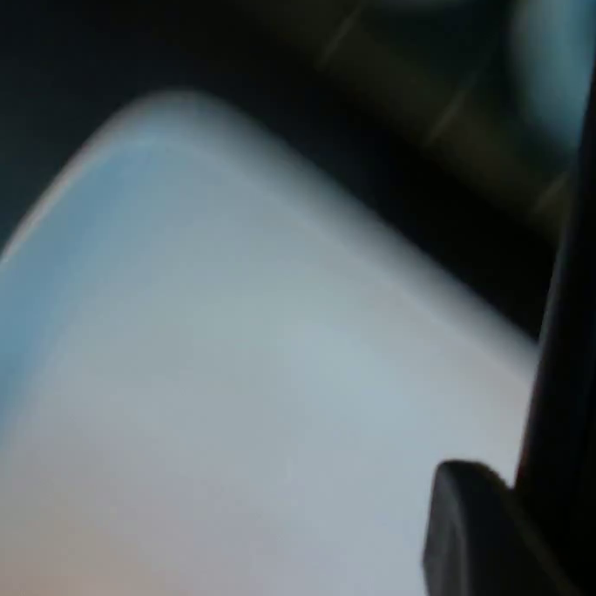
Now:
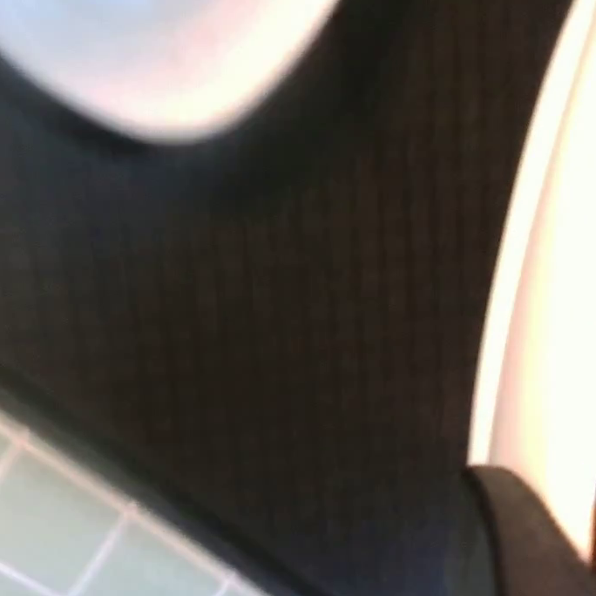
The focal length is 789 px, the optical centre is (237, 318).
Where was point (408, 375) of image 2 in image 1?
out of view
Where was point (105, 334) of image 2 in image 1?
out of view
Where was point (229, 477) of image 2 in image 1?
out of view
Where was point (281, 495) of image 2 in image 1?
out of view
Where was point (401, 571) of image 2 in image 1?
out of view
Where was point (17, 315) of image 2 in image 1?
out of view
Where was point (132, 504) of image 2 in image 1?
out of view
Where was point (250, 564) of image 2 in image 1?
out of view
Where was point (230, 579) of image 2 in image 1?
out of view
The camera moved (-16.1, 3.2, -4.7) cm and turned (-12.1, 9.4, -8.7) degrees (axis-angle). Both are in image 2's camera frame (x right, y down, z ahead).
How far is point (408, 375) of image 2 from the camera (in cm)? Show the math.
Match in image 1: out of view, so can't triangulate
Estimated depth ≈ 31.5 cm
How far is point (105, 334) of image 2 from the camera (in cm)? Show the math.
Match in image 1: out of view, so can't triangulate
Estimated depth ≈ 28.7 cm
